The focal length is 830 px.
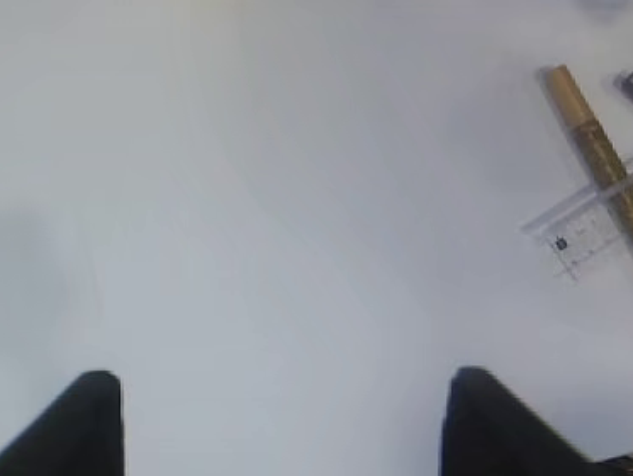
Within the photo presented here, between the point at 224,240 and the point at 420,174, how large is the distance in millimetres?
104

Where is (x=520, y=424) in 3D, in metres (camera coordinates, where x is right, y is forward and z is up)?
(0.024, 0.103, -0.022)

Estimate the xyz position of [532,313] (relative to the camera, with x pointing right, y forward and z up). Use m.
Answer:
(0.105, 0.417, -0.037)

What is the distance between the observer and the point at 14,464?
0.09m

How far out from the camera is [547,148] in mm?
434

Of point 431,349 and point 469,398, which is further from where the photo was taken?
point 431,349

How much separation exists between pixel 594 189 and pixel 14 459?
38.7 centimetres

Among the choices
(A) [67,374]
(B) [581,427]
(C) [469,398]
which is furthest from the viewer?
(B) [581,427]

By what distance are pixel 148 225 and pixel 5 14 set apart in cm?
12.8

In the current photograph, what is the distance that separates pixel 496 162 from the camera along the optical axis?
0.43 meters

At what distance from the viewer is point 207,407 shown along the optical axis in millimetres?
387

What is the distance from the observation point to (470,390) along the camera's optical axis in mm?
113

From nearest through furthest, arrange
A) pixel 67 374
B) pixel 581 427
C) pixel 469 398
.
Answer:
1. pixel 469 398
2. pixel 67 374
3. pixel 581 427

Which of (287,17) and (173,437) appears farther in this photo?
(287,17)

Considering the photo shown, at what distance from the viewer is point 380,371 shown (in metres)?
0.40

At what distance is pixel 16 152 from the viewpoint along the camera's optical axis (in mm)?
394

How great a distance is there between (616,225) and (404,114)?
4.71 inches

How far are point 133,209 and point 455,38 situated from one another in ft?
0.62

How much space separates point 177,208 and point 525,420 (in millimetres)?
313

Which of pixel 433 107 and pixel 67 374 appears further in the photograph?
pixel 433 107

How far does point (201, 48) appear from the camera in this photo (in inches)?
16.41

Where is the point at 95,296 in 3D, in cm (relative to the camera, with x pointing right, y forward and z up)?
(-10.3, 38.8, -2.7)

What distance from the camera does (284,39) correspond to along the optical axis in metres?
0.42
